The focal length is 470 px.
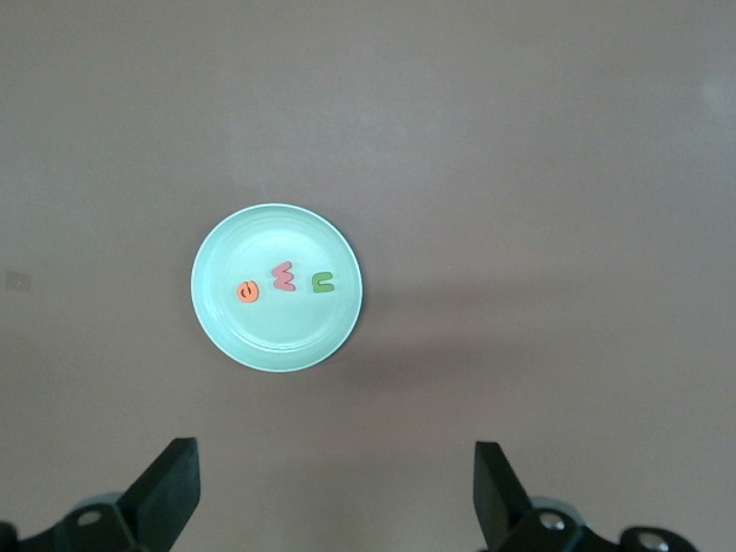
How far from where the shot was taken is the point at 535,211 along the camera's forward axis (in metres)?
0.543

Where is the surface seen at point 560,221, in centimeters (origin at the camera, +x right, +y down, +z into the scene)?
(22.4, -6.4, 54.4)

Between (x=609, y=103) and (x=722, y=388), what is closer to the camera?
(x=609, y=103)

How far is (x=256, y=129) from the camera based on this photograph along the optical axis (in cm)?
53.9

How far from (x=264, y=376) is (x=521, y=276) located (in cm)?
33.7

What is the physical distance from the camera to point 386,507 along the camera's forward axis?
0.599m

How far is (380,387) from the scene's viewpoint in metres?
0.578

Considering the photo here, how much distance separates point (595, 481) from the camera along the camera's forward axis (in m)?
0.583

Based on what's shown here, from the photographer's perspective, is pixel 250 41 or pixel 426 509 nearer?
pixel 250 41

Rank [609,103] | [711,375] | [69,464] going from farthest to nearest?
[69,464] > [711,375] > [609,103]

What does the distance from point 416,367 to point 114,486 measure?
42.7 cm

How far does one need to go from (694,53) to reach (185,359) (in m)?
0.689

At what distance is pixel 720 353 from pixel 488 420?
0.957 feet

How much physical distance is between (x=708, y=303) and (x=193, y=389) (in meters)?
0.637

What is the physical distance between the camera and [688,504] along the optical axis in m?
0.580

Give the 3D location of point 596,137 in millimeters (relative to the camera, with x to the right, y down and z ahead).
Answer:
(261, -159, 529)

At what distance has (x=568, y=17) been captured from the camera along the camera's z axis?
1.680 feet

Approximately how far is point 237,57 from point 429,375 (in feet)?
1.422

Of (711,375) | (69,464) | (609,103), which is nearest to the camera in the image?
(609,103)

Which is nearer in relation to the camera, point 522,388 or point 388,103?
point 388,103

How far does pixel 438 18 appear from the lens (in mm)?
516

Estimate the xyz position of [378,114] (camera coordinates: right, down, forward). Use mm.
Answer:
(12, -184, 533)

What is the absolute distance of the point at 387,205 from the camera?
1.798 feet
